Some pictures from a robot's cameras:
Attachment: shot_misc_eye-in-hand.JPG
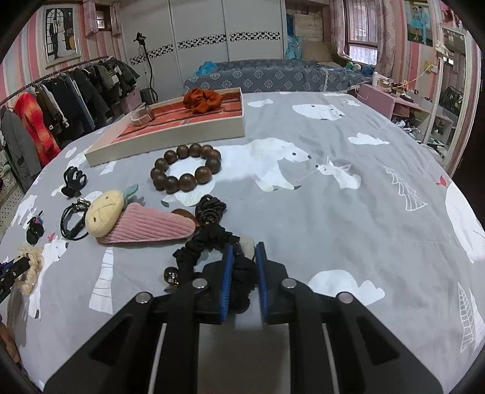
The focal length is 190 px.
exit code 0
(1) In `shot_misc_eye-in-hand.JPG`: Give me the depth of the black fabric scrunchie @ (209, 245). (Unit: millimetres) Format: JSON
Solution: {"answer_mm": 143}
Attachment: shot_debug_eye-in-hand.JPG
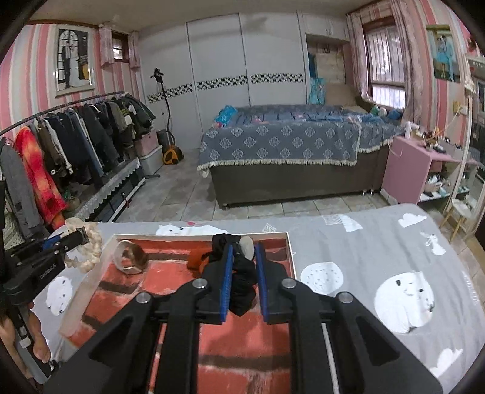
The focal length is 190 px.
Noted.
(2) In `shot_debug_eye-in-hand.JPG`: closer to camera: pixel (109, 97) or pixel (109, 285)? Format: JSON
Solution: {"answer": "pixel (109, 285)"}
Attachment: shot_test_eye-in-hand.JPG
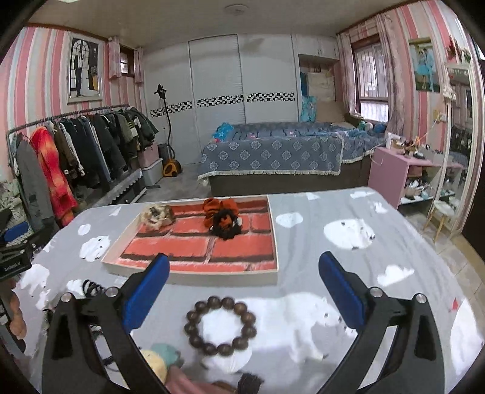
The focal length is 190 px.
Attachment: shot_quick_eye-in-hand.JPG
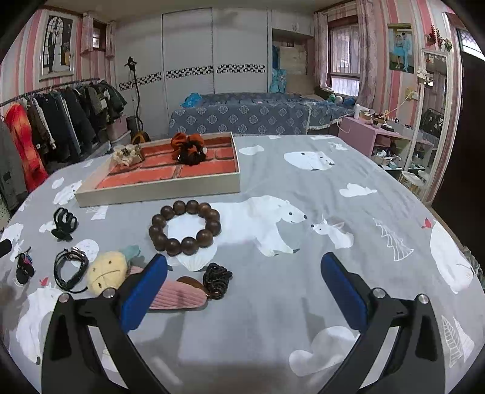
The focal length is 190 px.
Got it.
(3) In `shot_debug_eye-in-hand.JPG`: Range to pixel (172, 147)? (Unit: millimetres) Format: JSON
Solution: {"answer_mm": 2928}
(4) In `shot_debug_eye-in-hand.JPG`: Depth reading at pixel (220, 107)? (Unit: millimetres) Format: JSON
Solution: {"answer_mm": 3005}
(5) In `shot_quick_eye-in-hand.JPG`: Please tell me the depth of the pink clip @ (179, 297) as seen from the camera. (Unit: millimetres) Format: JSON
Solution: {"answer_mm": 139}
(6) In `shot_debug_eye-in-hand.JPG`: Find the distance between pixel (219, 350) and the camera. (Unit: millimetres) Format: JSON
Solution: {"answer_mm": 158}
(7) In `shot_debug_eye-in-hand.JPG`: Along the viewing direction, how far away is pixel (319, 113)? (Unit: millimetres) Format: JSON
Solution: {"answer_mm": 2541}
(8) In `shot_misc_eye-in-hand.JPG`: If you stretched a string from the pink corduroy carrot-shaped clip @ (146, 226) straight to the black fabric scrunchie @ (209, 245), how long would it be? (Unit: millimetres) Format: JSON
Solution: {"answer_mm": 60}
